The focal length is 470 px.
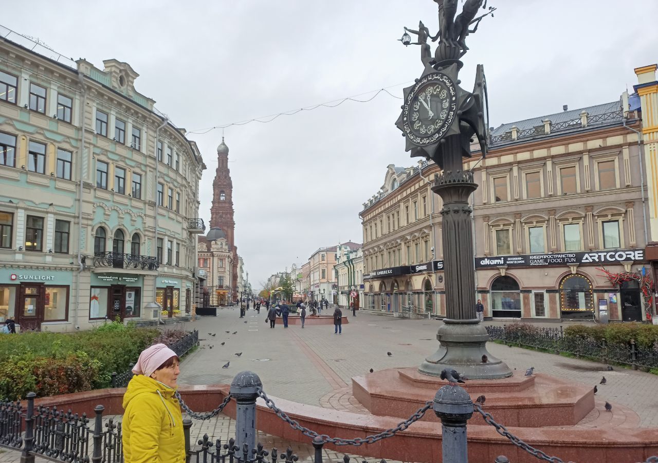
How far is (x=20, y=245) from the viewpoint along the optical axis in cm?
2341

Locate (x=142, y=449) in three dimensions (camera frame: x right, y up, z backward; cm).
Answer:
(-127, -148, -319)

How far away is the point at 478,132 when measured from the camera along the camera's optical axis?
8.98 m

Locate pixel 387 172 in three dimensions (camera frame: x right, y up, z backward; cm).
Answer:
(667, 673, -5319)

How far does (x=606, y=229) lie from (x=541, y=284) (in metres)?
5.55

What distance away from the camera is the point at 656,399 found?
9453 millimetres

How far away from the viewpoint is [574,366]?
1409 centimetres

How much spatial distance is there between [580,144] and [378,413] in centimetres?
3049

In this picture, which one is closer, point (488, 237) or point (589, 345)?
point (589, 345)

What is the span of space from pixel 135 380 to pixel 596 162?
34552mm

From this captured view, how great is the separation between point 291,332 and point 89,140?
54.2ft

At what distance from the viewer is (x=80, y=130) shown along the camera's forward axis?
88.6 feet

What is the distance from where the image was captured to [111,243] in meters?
29.0

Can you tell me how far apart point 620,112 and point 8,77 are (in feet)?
119

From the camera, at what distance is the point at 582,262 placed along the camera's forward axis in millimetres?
31234

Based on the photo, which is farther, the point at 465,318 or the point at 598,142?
the point at 598,142

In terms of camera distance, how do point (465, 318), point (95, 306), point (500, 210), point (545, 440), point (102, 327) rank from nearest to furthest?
1. point (545, 440)
2. point (465, 318)
3. point (102, 327)
4. point (95, 306)
5. point (500, 210)

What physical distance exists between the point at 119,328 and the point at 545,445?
12.8 m

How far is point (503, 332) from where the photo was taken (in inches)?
832

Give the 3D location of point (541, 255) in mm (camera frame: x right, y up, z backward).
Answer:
(14868, -1672, -32812)

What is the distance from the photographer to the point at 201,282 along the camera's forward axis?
60.6 metres

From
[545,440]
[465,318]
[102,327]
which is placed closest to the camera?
[545,440]

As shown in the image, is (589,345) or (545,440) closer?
(545,440)
